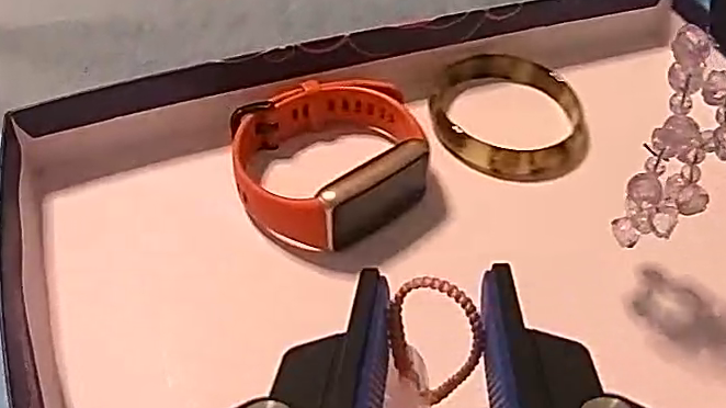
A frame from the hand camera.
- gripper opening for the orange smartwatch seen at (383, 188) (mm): 66
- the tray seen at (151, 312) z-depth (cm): 18.5
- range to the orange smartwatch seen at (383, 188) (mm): 208
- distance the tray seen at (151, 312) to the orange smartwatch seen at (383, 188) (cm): 8.1
